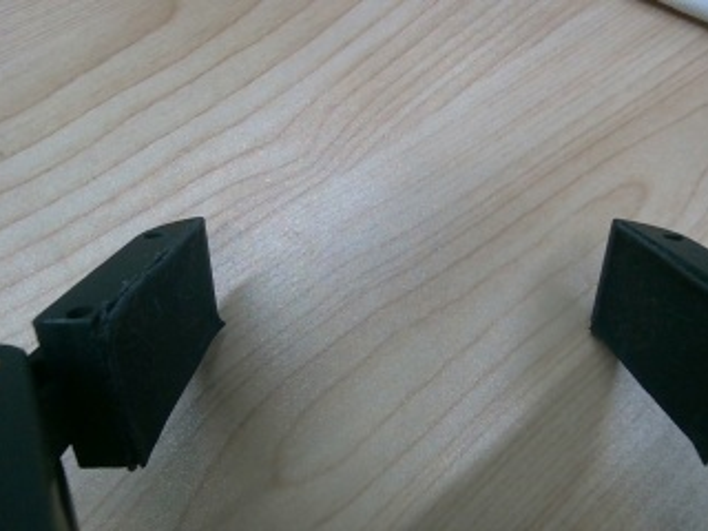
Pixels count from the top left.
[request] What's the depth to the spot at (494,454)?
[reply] Maybe 9.2 centimetres.
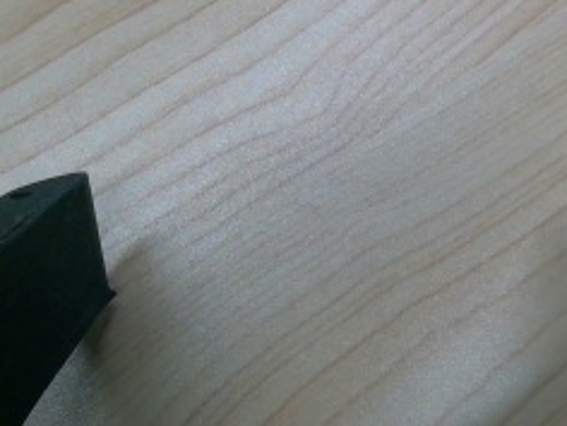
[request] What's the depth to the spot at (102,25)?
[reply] Maybe 12.2 centimetres.
